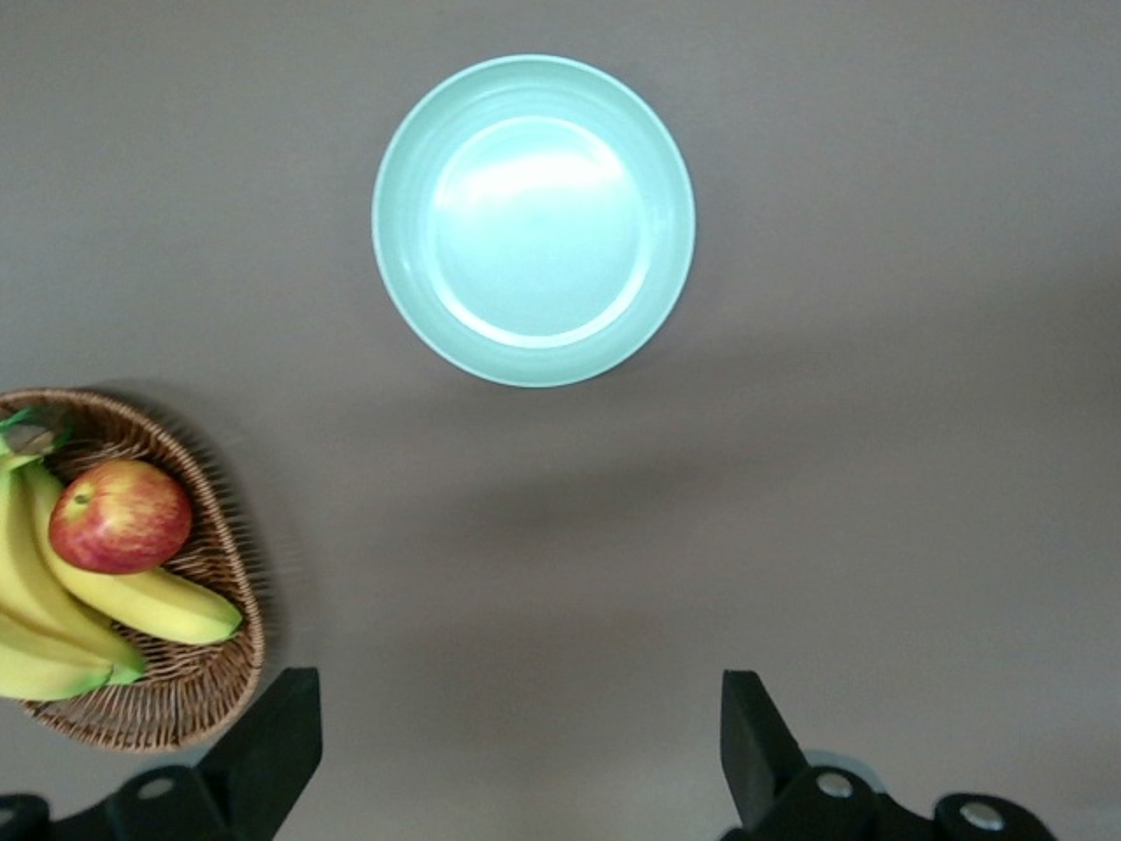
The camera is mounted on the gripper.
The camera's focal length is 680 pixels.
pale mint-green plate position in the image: (535,218)
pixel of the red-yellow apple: (121,515)
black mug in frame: False
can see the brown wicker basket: True
